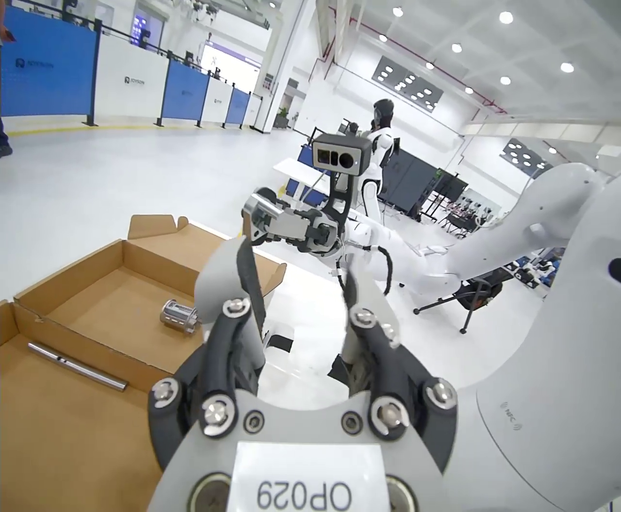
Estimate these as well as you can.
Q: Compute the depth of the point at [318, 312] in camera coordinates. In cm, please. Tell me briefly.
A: Its depth is about 64 centimetres.
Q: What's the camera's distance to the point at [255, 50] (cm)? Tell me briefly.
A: Looks like 510 centimetres.
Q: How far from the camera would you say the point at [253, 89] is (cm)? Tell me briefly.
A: Roughly 548 centimetres.
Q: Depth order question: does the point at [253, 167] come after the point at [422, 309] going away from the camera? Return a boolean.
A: True
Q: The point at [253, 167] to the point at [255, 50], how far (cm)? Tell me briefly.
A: Approximately 342 centimetres.
